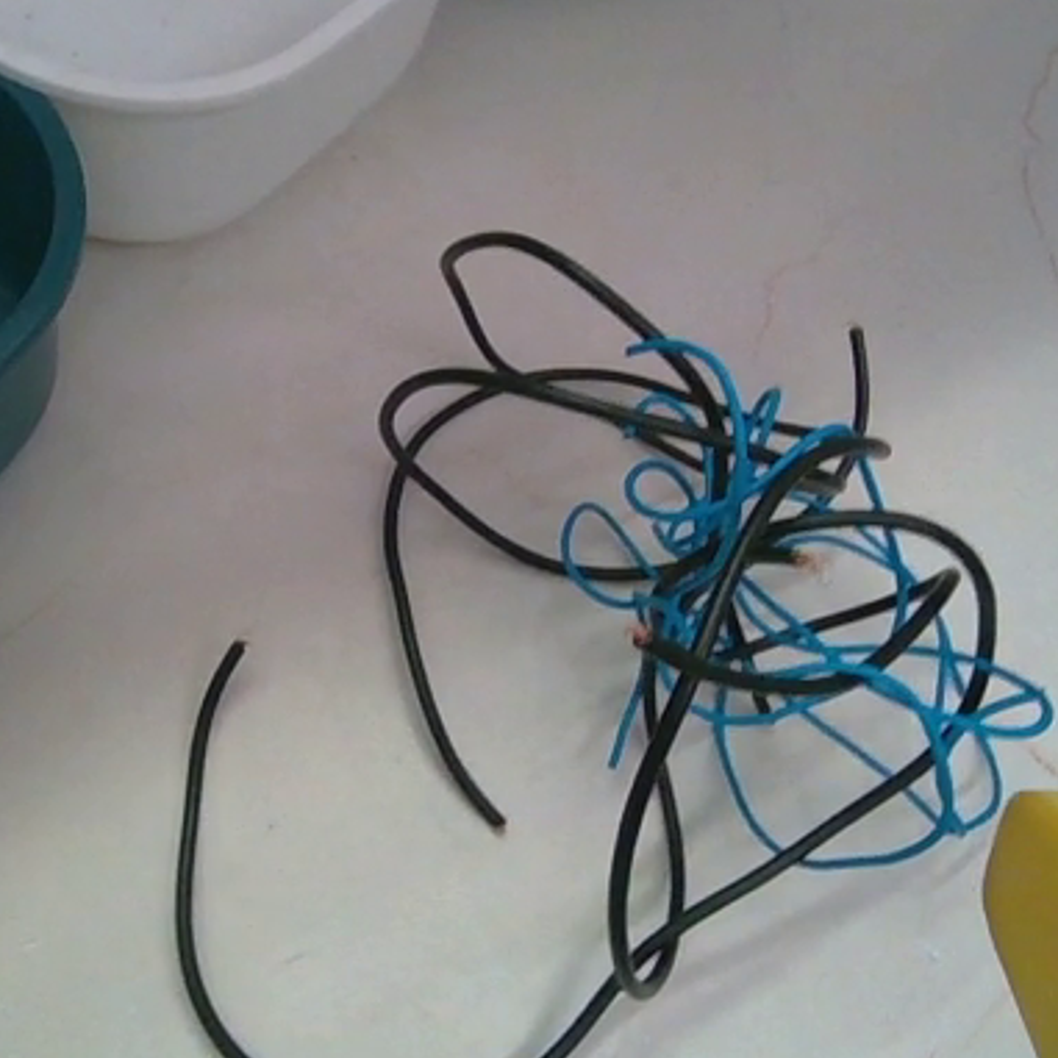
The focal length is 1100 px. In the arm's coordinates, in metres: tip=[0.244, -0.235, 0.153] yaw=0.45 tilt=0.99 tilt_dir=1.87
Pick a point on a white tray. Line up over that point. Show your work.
White tray: pixel (256, 145)
Spot straight below the gripper: (280, 976)
Gap right in the picture: about -0.020 m
Gap up in the picture: about 0.167 m
Picture right, in the arm's axes = (cos(yaw), sin(yaw)) = (cos(0.45), sin(0.45)) = (0.900, 0.435)
Picture up, in the arm's axes = (-sin(yaw), cos(yaw)) = (-0.435, 0.900)
Move = gap right * picture right + gap up * picture up = -0.020 * (0.900, 0.435) + 0.167 * (-0.435, 0.900) = (-0.091, 0.142) m
New position = tip + move = (0.244, -0.235) + (-0.091, 0.142) = (0.153, -0.093) m
Length of the move = sqrt((-0.091)^2 + 0.142^2) = 0.169 m
Lined up already (within 0.02 m)? 0.169 >= 0.02, so no
